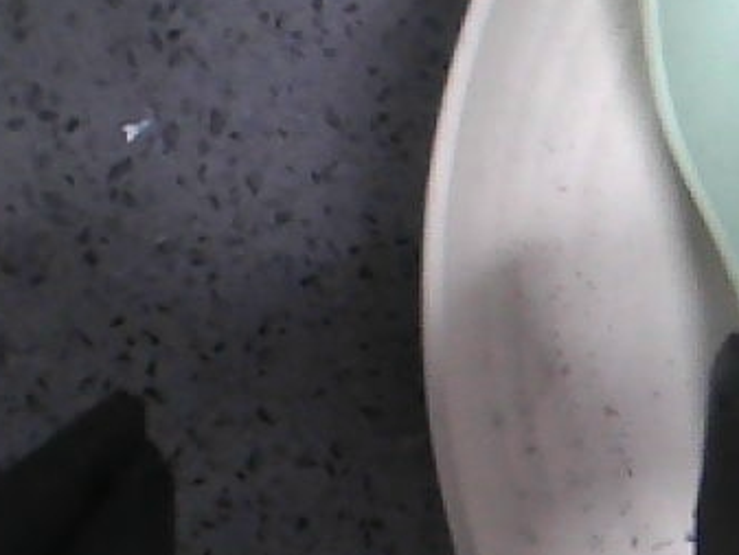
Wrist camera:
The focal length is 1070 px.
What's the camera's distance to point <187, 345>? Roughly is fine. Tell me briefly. The range from the camera to point <187, 345> is 0.17 metres.
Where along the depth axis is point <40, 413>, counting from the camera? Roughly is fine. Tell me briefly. In this image, the depth of point <40, 413> is roughly 0.16 metres.
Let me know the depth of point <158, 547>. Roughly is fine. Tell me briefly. The distance between the lens and point <158, 547> is 0.11 metres.
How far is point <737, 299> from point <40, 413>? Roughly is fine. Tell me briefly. In the real scene, point <737, 299> and point <40, 413> are separated by 0.11 metres, point to point.
